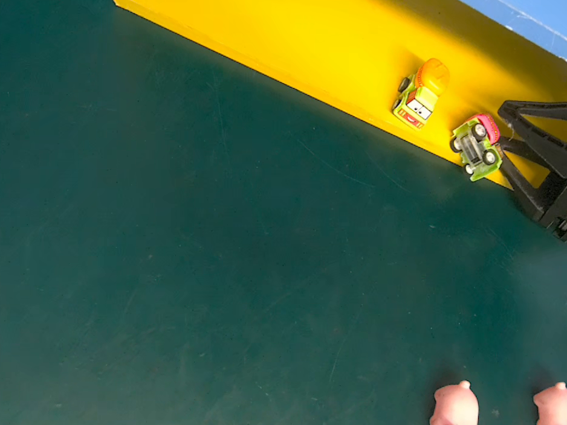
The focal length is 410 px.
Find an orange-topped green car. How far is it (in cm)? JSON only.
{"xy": [420, 94], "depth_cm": 32.9}
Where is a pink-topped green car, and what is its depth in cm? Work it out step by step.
Pixel: (474, 148)
Opposite edges: (465, 121), (495, 172)
Apparent span = √((495 − 465)² + (172 − 121)²) = 59 px
True span ≈ 4.8 cm
Depth = focal length × true span / apparent span = 410 × 4.8 / 59 = 33.4 cm
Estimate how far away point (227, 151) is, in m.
0.310
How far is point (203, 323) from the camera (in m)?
0.272
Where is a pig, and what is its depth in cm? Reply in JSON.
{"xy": [456, 417], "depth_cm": 28.7}
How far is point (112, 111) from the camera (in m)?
0.291
